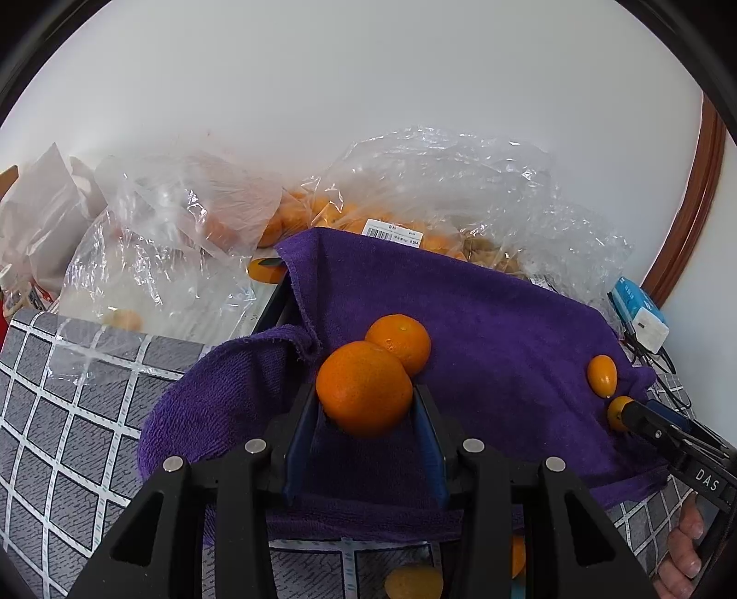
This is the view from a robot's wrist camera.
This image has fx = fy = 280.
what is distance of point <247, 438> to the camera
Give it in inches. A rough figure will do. 4 inches
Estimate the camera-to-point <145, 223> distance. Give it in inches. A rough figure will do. 7 inches
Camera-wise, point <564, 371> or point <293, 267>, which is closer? point <293, 267>
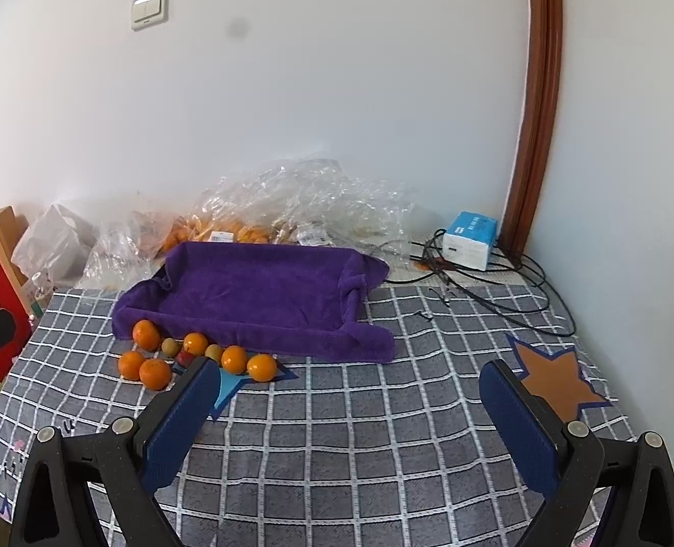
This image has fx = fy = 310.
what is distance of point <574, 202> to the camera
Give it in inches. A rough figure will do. 18 inches
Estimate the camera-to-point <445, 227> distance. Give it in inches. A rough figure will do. 27 inches
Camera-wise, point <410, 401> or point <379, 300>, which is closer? point <410, 401>
